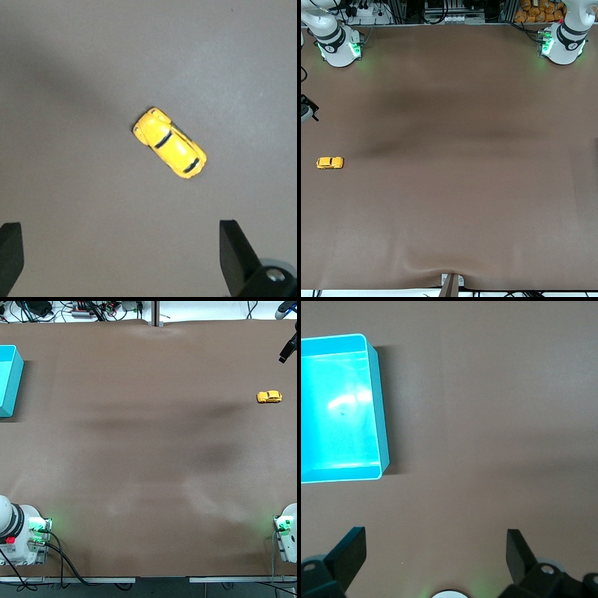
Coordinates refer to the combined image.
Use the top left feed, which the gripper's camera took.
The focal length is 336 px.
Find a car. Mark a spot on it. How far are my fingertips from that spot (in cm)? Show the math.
Where the fingertips would meet: pixel (122, 225), depth ≈ 16.4 cm
Car: pixel (168, 144), depth ≈ 41.7 cm
Ahead = object depth − fingertip depth = 41.7 − 16.4 = 25.3 cm
Right of the fingertips ≈ 4.1 cm
Down from the fingertips ≈ -0.9 cm
Total distance = √(ahead² + right² + down²) = √(25.3² + 4.1² + (-0.9)²) = 25.6 cm
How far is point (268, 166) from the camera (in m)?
0.45
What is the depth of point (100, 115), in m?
0.44
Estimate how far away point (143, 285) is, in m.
0.47
